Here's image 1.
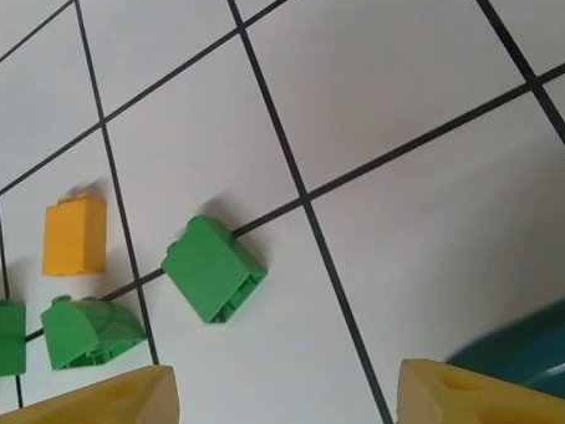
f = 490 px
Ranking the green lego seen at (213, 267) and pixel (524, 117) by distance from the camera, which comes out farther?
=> The green lego seen at (213, 267)
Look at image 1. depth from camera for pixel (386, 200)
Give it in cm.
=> Roughly 20.1 cm
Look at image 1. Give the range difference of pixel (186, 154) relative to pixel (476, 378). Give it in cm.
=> Roughly 17.1 cm
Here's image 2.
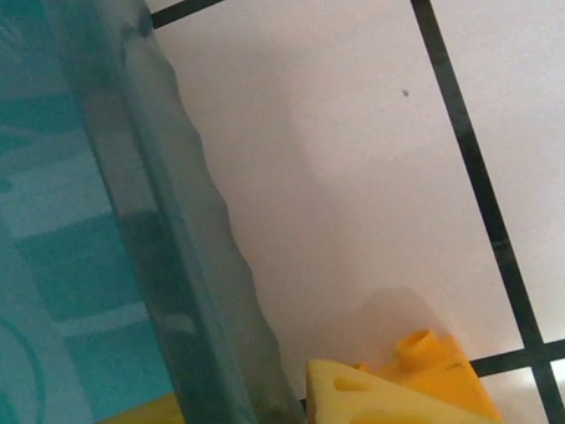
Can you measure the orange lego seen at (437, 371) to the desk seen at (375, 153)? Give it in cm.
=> Roughly 4.9 cm
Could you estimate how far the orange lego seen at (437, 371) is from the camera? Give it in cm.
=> Roughly 10.5 cm
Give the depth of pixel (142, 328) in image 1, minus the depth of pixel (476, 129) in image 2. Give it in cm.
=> 13.8 cm
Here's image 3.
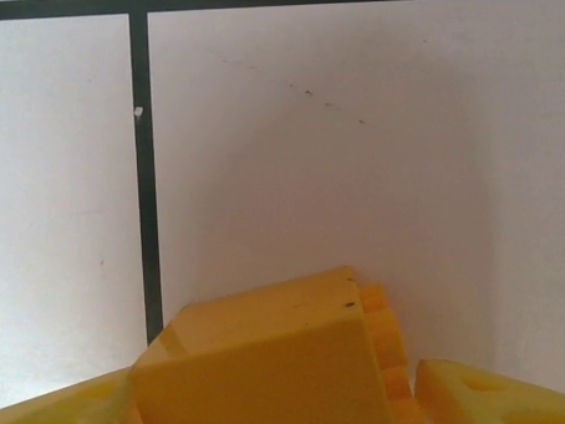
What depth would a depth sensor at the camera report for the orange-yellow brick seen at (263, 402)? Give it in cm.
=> Roughly 7.5 cm
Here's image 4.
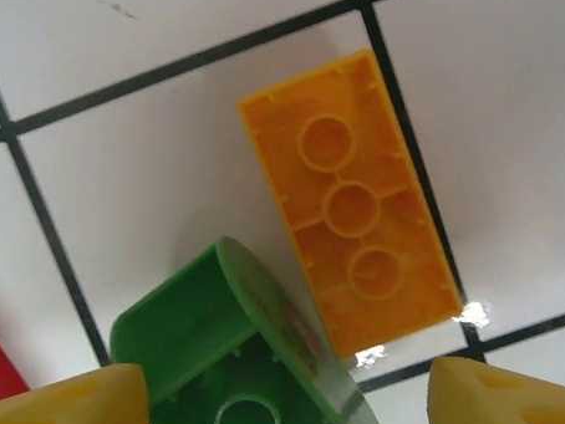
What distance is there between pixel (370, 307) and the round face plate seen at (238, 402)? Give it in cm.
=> Roughly 3.7 cm
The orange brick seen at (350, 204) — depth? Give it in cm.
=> Roughly 11.3 cm
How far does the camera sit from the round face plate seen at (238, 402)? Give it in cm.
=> Roughly 9.8 cm
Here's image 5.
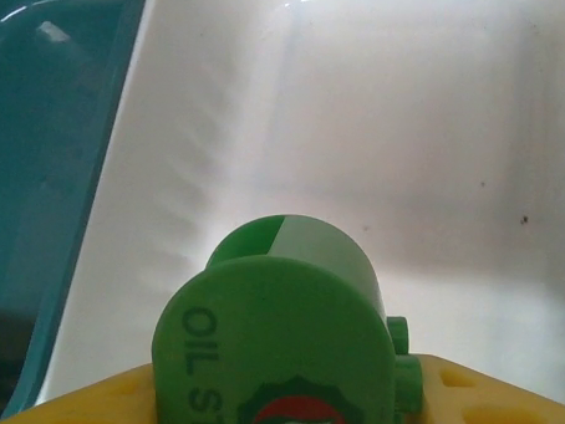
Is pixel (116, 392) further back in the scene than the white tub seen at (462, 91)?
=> Nope
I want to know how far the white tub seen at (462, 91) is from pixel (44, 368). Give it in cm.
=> Roughly 18.0 cm
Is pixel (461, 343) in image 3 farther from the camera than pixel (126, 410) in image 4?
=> Yep
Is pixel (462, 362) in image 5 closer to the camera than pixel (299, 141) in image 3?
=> Nope
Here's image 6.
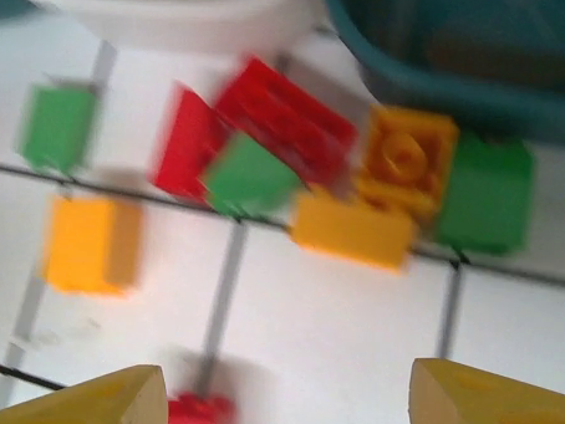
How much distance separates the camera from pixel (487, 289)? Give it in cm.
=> Roughly 20.8 cm
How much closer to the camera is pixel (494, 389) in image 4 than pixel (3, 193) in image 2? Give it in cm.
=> 5.1 cm
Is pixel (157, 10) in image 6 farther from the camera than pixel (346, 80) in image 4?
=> Yep
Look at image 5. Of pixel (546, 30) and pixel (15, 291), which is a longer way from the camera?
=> Pixel (15, 291)
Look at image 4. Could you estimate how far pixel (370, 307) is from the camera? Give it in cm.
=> Roughly 11.5 cm
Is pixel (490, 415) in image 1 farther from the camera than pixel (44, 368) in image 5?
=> Nope
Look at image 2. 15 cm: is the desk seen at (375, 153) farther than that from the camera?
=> Nope
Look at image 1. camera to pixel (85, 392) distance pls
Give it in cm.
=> Roughly 7.6 cm
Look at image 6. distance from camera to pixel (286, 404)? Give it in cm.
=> Roughly 21.5 cm
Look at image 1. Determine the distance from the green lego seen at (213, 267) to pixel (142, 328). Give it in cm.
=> Roughly 6.0 cm
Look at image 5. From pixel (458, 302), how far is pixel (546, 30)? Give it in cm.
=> Roughly 11.5 cm
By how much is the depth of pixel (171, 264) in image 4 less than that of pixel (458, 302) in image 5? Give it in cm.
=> 4.4 cm
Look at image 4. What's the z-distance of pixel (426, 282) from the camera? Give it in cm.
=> Roughly 11.4 cm
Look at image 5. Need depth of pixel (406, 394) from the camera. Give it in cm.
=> Roughly 7.3 cm
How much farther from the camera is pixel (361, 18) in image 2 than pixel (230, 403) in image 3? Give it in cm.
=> 3.4 cm
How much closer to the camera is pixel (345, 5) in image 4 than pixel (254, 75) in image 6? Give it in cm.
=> 9.7 cm
